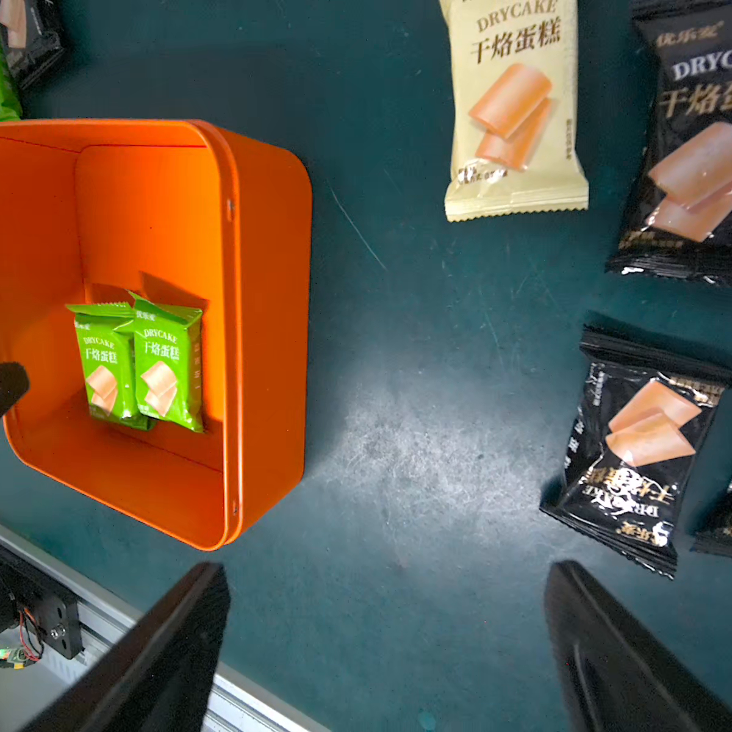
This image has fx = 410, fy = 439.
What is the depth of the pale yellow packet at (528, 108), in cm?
14.7
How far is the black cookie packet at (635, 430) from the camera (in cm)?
16.0
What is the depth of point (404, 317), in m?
0.204
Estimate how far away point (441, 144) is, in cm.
18.2
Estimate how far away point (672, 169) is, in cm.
13.2
